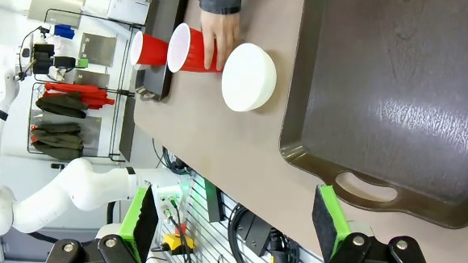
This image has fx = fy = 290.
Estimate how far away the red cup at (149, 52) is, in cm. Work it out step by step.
Actual size ≈ 8.1 cm
Edge pixels: (149, 35), (149, 64)
Size in pixels = 64 - 35 = 29 px
Distance = focal length · actual size / size in pixels = 290 · 8.1 / 29 = 81.0 cm
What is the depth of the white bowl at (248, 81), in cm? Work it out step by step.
Actual size ≈ 10.7 cm
Edge pixels: (249, 43), (249, 110)
Size in pixels = 110 - 43 = 67 px
Distance = focal length · actual size / size in pixels = 290 · 10.7 / 67 = 46.3 cm
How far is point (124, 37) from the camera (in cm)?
383.2
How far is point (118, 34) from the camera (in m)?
3.756
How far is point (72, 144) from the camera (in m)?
3.741
